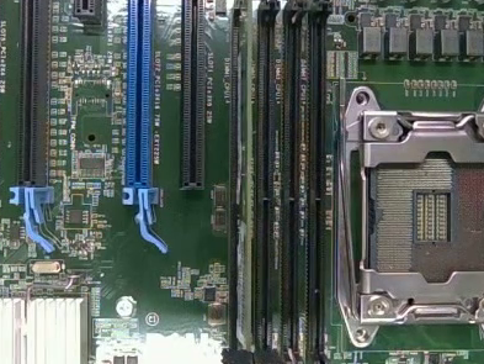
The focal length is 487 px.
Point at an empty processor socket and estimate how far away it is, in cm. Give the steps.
Position in the image: (436, 211)
Opposite edges: (436, 323), (439, 112)
Size in pixels = sqrt((439 - 436)^2 + (323 - 112)^2) = 211 px
True size: about 8.3 cm
Distance = focal length * true size / size in pixels = 487 * 8.3 / 211 = 19.2 cm
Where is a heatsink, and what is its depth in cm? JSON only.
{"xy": [24, 353], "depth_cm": 17.9}
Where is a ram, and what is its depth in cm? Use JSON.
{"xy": [249, 158], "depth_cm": 19.0}
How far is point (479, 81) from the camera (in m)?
0.196
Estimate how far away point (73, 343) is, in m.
0.180
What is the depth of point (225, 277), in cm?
19.1
